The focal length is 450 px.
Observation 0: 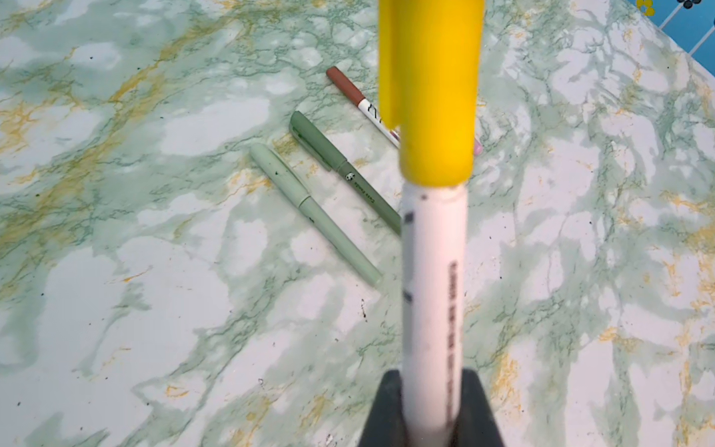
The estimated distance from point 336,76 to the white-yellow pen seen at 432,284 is 35 cm.
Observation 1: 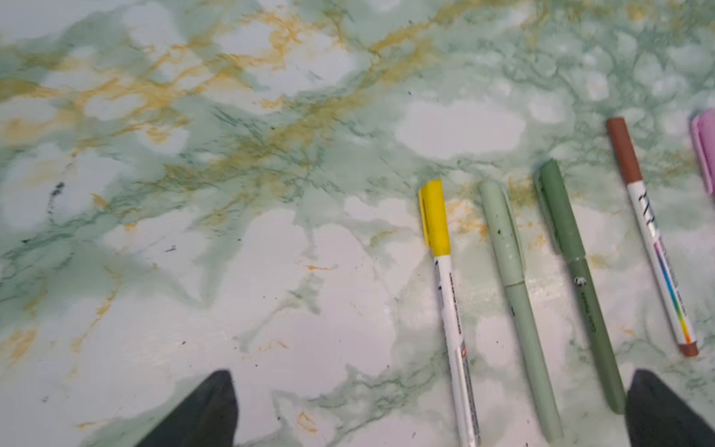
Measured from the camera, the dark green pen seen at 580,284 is 25 cm away.
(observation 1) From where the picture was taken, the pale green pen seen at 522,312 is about 25 cm away.
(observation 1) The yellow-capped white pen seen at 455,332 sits 26 cm from the camera.
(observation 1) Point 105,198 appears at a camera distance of 27 cm.
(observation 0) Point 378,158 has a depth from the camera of 38 cm.
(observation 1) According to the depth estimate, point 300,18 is 28 cm from the camera.
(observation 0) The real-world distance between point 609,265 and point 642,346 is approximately 6 cm.
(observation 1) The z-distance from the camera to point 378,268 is 27 cm.
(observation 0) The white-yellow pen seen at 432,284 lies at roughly 7 cm from the camera.
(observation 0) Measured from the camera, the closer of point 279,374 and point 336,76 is point 279,374.
